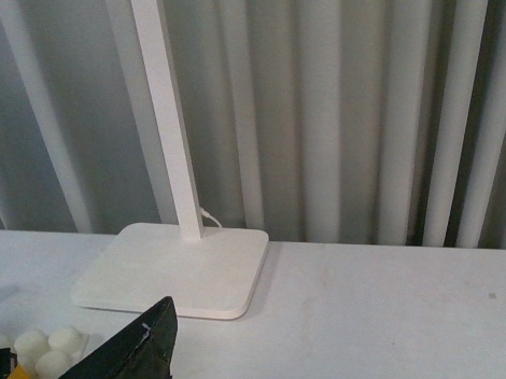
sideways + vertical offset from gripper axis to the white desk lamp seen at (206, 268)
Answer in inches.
Move the gripper 5.3 in to the left and 9.9 in down.
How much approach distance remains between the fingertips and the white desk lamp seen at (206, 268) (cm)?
Something like 34.1 cm.
